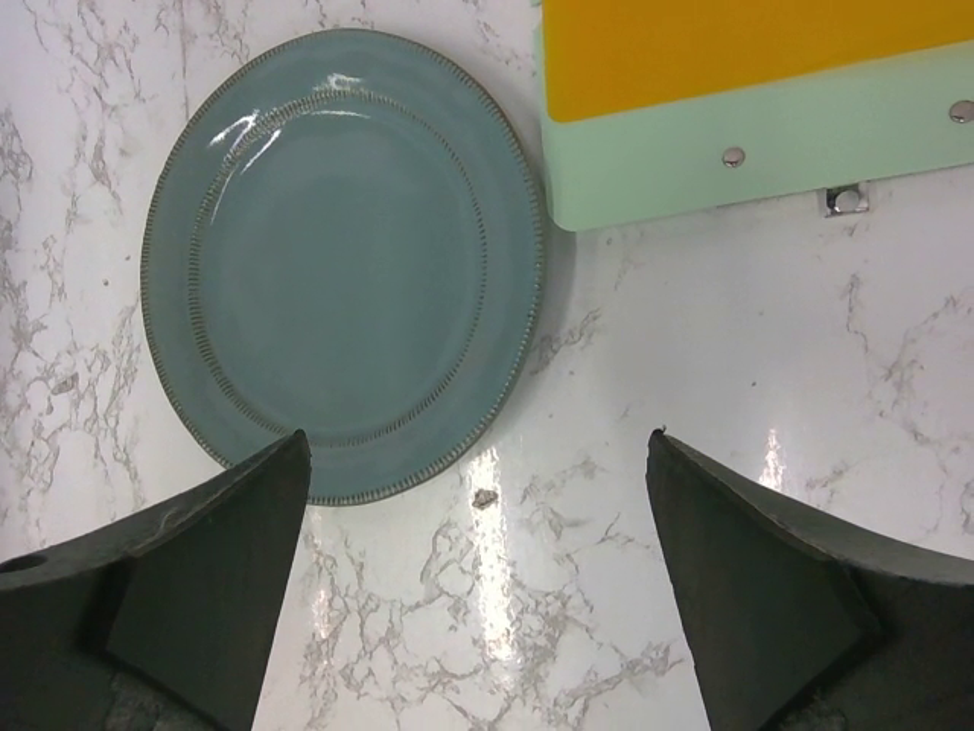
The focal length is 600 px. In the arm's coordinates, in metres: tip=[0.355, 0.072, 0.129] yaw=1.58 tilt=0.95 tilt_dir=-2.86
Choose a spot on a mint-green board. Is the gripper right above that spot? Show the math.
Mint-green board: at (871, 121)
Where the gripper would land: (573, 423)
Error right in the image ~ 0.111 m
Error up in the image ~ 0.109 m
Image right, in the arm's axes = (cos(yaw), sin(yaw)) = (cos(1.58), sin(1.58)) = (-0.009, 1.000)
Image up, in the arm's axes = (-sin(yaw), cos(yaw)) = (-1.000, -0.009)
Move = error right * image right + error up * image up = 0.111 * (-0.009, 1.000) + 0.109 * (-1.000, -0.009) = (-0.110, 0.110) m
New position = tip + move = (0.355, 0.072) + (-0.110, 0.110) = (0.245, 0.182) m
Length of the move = sqrt((-0.110)**2 + 0.110**2) = 0.156 m
Lined up (within 0.02 m)? 0.156 >= 0.02, so no
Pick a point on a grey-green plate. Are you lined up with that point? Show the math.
Grey-green plate: at (343, 250)
Where the gripper would land: (573, 423)
Error right in the image ~ -0.109 m
Error up in the image ~ 0.081 m
Image right, in the arm's axes = (cos(yaw), sin(yaw)) = (cos(1.58), sin(1.58)) = (-0.009, 1.000)
Image up, in the arm's axes = (-sin(yaw), cos(yaw)) = (-1.000, -0.009)
Move = error right * image right + error up * image up = -0.109 * (-0.009, 1.000) + 0.081 * (-1.000, -0.009) = (-0.080, -0.110) m
New position = tip + move = (0.355, 0.072) + (-0.080, -0.110) = (0.275, -0.038) m
Length of the move = sqrt((-0.080)**2 + (-0.110)**2) = 0.136 m
Lined up (within 0.02 m)? 0.136 >= 0.02, so no
